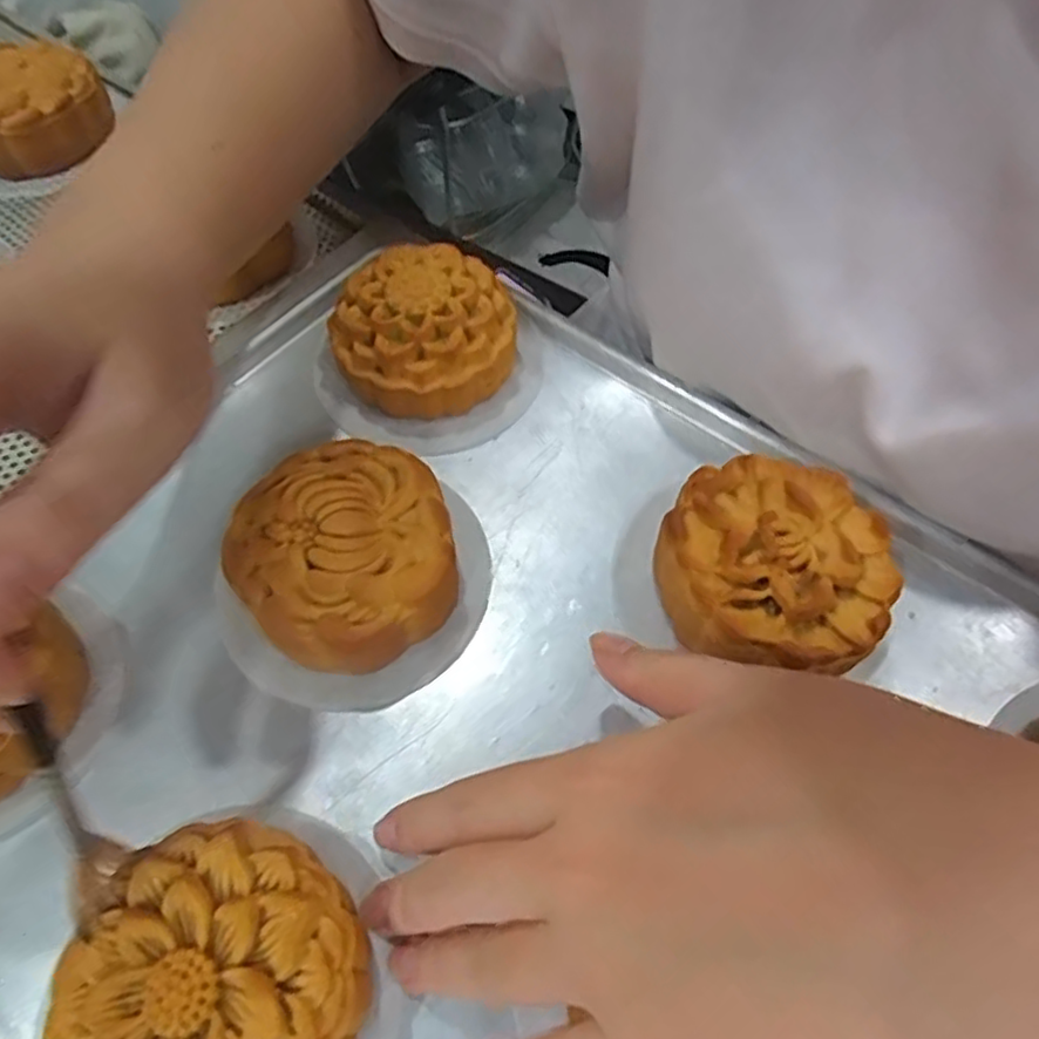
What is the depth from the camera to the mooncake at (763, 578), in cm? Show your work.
Opposite edges: (652, 564), (898, 566)
Actual size across the view ~ 8.2 cm
Size in the image = sqrt((898 - 652)**2 + (566 - 564)**2) = 246 px
Focal length ~ 760 px
Distance = focal length * actual size / size in the image = 760 * 8.2 / 246 = 25.3 cm
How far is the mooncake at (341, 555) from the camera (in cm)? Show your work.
Opposite edges: (220, 555), (456, 555)
Actual size across the view ~ 8.1 cm
Size in the image = 456 - 220 = 236 px
Distance = focal length * actual size / size in the image = 760 * 8.1 / 236 = 26.1 cm
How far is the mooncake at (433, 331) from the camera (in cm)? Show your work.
Opposite edges: (327, 328), (517, 328)
Actual size across the view ~ 7.8 cm
Size in the image = 517 - 327 = 190 px
Distance = focal length * actual size / size in the image = 760 * 7.8 / 190 = 31.2 cm
